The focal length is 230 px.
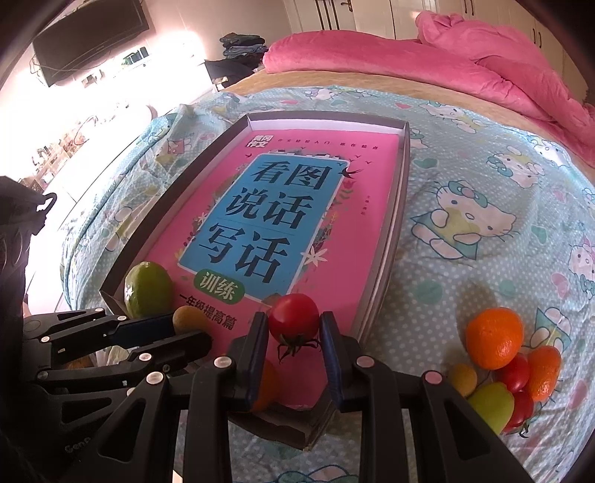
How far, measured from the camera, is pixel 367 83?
367 millimetres

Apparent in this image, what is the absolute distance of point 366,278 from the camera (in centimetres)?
14.9

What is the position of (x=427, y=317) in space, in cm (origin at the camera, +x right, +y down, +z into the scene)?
(8.9, 3.8, 13.2)

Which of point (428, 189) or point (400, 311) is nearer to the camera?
point (400, 311)

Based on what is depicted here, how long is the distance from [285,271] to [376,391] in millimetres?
114

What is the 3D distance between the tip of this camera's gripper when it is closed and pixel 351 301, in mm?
39

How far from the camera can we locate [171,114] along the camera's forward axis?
43.3 cm

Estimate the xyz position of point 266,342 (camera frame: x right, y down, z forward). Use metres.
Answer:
(-0.014, 0.039, 0.103)

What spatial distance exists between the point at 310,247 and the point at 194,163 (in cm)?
17.9

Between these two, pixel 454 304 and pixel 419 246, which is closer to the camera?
pixel 454 304

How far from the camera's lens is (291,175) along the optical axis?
0.725 ft

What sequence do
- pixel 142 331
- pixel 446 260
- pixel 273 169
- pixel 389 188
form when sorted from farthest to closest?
1. pixel 273 169
2. pixel 389 188
3. pixel 446 260
4. pixel 142 331

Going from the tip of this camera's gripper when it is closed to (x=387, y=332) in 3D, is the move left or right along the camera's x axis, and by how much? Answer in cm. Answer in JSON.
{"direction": "right", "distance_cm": 5.8}

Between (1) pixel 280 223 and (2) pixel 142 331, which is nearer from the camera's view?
(2) pixel 142 331

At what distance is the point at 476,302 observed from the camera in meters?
0.126

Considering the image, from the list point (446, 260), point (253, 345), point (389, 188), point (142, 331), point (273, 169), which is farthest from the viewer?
point (273, 169)

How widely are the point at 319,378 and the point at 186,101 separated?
1.527 metres

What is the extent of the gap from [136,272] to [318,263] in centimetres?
14.2

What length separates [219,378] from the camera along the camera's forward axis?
0.069 m

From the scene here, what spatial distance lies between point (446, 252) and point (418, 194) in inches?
2.63

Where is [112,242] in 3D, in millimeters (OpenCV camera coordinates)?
(-242, -23, 230)

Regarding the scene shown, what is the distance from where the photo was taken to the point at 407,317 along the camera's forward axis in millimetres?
135

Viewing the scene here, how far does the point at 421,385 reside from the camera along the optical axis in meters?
0.063

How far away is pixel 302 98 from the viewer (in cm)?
35.3

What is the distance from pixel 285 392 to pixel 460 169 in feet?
0.919

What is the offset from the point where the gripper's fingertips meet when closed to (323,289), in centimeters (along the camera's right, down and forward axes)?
(1.8, -1.7, 2.2)

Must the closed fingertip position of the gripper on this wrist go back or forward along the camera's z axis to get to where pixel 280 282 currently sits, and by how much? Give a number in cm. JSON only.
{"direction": "forward", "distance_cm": 3.2}
